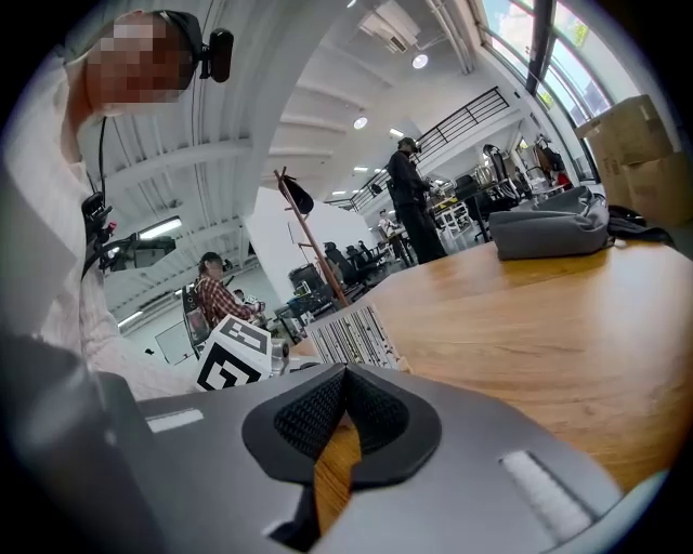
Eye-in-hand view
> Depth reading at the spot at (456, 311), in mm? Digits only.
299
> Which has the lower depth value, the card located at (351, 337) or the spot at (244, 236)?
card located at (351, 337)
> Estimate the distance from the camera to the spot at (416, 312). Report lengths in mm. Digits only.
392
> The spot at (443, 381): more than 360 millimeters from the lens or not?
No
